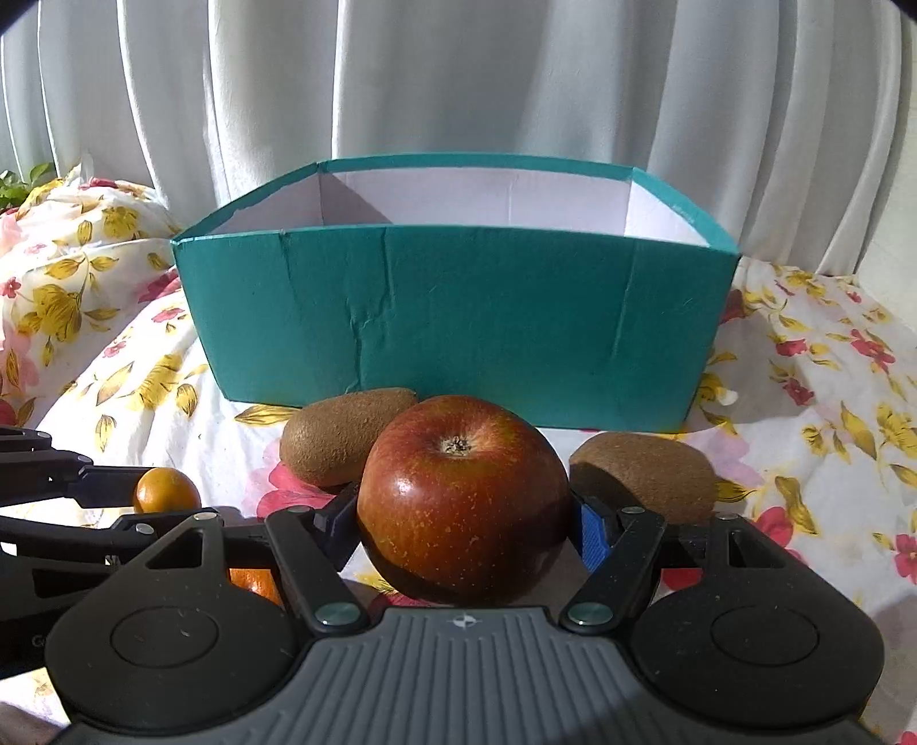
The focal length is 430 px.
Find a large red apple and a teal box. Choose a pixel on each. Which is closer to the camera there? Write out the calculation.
Large red apple: pixel (463, 502), depth ≈ 9.5 cm
Teal box: pixel (555, 290), depth ≈ 17.2 cm
Comparison: 9.5 < 17.2
Answer: large red apple
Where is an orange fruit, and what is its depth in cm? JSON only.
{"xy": [164, 490], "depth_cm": 12.8}
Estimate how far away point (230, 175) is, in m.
0.41
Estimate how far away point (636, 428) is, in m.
0.22
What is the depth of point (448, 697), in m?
0.04
